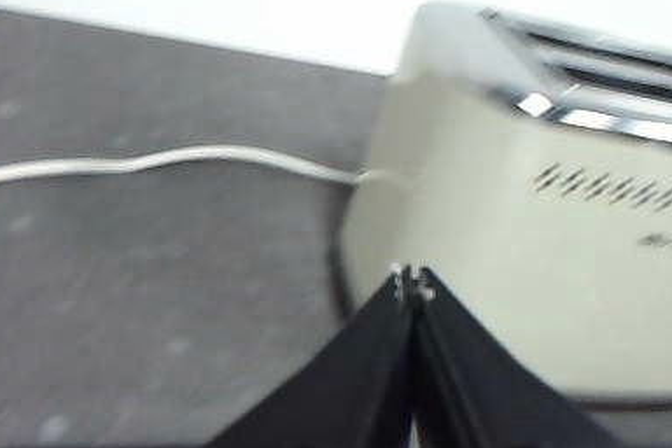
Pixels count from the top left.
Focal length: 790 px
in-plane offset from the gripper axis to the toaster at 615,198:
95 mm right and 87 mm down
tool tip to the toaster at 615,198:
259 mm
